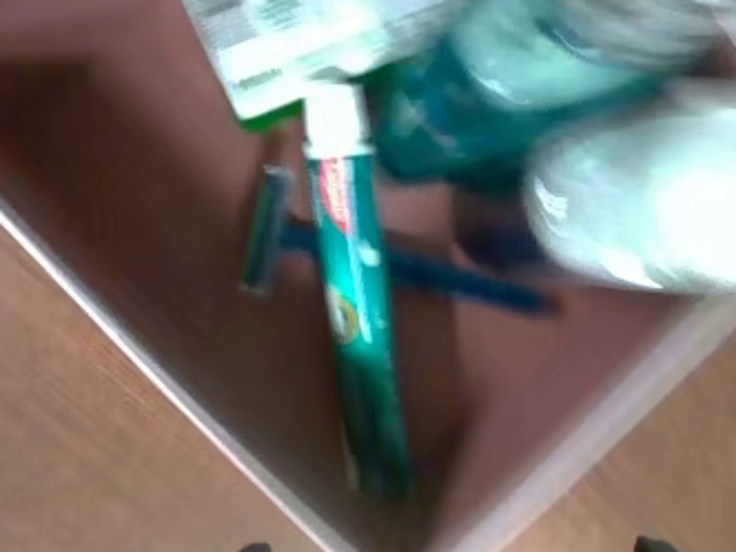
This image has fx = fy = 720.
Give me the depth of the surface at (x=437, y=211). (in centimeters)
28.1 cm
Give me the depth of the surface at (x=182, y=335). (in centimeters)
27.1 cm
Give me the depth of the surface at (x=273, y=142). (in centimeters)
27.4 cm
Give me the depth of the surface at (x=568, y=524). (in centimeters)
29.2 cm
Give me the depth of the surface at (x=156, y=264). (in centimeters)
27.0 cm
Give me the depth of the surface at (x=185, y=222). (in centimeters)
27.1 cm
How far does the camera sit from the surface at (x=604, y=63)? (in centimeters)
14.4 cm
